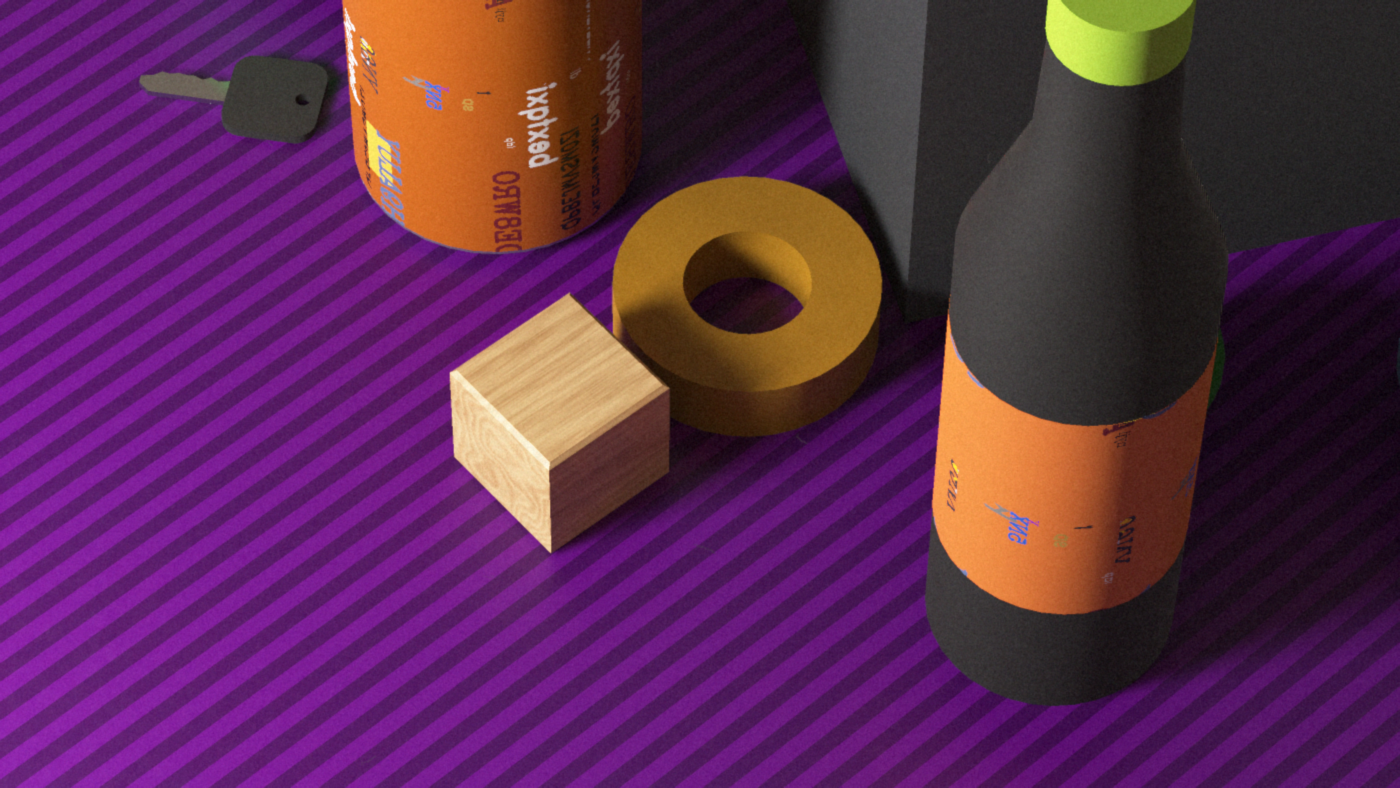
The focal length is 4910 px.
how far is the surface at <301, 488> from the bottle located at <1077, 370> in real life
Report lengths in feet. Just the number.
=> 0.8
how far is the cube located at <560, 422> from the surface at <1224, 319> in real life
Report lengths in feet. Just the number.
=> 0.6
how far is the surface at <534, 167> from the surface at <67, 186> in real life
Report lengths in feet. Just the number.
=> 0.4
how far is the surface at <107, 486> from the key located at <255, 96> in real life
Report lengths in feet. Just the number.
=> 0.4
